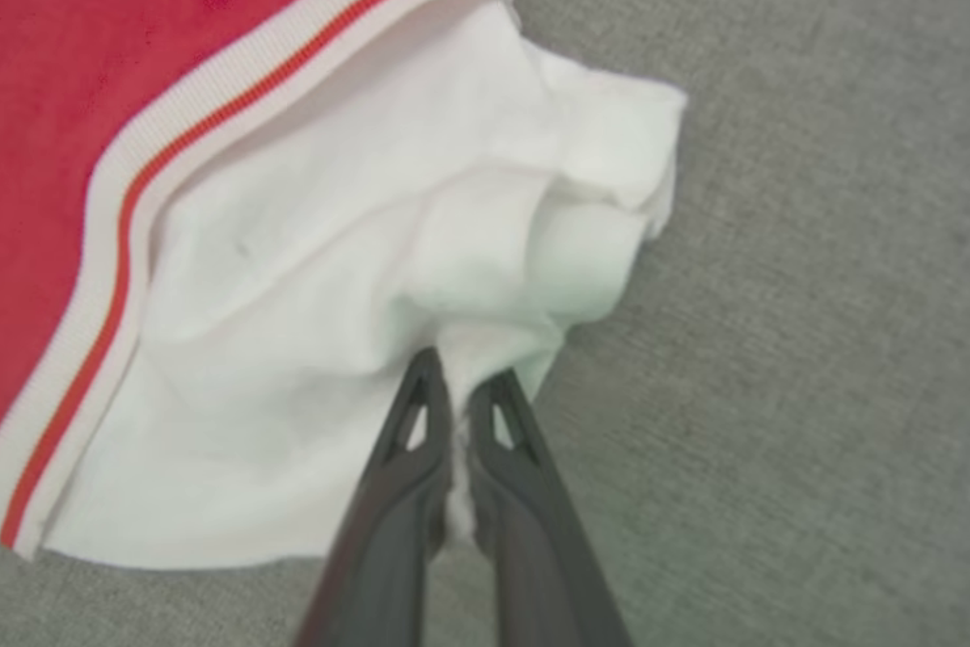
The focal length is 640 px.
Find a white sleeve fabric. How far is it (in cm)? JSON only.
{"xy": [439, 205], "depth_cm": 11.1}
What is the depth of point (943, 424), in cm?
12.7
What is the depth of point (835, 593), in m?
0.124
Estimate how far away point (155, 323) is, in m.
0.123
